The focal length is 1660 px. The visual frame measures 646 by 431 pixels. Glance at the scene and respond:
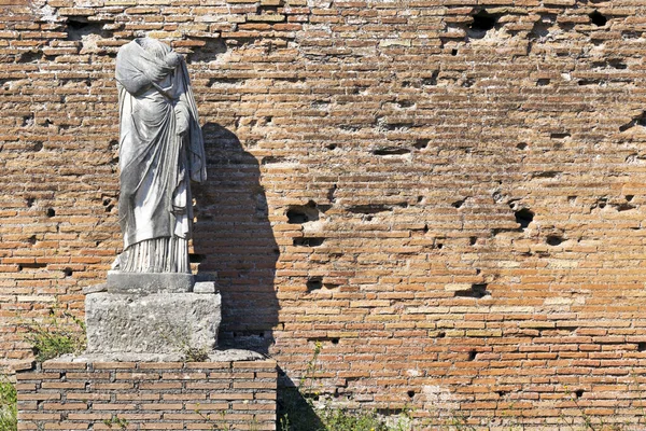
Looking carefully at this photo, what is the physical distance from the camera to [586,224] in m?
14.4

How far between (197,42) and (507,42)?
107 inches

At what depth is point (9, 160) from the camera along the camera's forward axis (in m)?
14.2

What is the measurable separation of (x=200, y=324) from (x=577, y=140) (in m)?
3.96

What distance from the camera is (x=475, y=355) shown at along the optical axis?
1423 centimetres

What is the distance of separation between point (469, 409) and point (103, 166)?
12.3 feet

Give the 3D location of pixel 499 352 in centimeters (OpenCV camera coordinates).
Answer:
(150, 117, 1420)

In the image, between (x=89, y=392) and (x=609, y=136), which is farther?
(x=609, y=136)

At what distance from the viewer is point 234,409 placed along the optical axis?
39.9 feet

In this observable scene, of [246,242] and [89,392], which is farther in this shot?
[246,242]

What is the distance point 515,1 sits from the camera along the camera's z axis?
14.6 meters

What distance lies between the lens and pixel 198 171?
13.2 metres

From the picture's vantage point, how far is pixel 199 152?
43.3 ft

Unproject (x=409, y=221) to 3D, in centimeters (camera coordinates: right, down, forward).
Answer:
(74, 5, 1428)

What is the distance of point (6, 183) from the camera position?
1414cm

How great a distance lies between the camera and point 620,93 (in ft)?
47.7

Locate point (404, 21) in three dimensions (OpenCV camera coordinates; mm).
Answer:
(708, -1693, 14477)

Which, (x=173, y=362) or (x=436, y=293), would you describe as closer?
(x=173, y=362)

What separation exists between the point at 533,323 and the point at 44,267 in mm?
4192

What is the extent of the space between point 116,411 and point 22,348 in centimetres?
220

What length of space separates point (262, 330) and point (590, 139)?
3.30 metres
